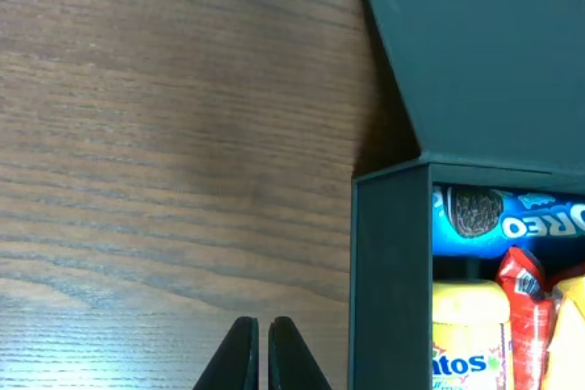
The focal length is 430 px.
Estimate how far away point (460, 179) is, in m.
0.241
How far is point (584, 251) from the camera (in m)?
0.271
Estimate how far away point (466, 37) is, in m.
0.273
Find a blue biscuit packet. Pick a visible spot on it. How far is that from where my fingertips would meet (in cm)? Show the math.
Where the fingertips would meet: at (256, 337), depth ≈ 9.5 cm
Blue biscuit packet: at (565, 227), depth ≈ 26.5 cm
Forward = object depth - fingertip depth = 26.5 - 9.5 = 17.0 cm
Right of the fingertips ≈ 19.2 cm
Down from the fingertips ≈ -0.8 cm
Straight-line distance = √(forward² + right² + down²) = √(17.0² + 19.2² + (-0.8)²) = 25.7 cm
